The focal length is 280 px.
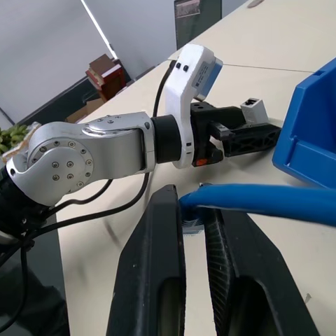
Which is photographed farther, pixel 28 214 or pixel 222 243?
pixel 28 214

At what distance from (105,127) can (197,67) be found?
0.094 m

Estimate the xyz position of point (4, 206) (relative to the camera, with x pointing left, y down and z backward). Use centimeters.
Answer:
(13.9, 3.3, -22.9)

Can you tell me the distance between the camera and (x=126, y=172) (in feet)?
0.848

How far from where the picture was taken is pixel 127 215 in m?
0.308

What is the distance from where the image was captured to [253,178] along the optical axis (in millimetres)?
265

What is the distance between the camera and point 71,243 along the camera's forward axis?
31.6cm

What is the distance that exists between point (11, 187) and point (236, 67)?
396 mm

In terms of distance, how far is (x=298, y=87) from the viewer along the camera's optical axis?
18.9cm

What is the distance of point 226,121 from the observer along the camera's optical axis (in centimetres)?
27.5

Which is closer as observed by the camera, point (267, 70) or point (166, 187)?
point (166, 187)

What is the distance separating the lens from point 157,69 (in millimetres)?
704

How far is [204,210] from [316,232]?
0.499 ft

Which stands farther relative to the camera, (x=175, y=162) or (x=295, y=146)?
(x=175, y=162)

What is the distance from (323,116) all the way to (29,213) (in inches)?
9.91

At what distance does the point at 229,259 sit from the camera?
6.3 cm

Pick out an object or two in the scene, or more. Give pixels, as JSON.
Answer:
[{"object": "blue cable", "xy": [276, 199]}]

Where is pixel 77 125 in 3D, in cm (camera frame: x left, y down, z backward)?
(8.1, -3.9, -24.7)
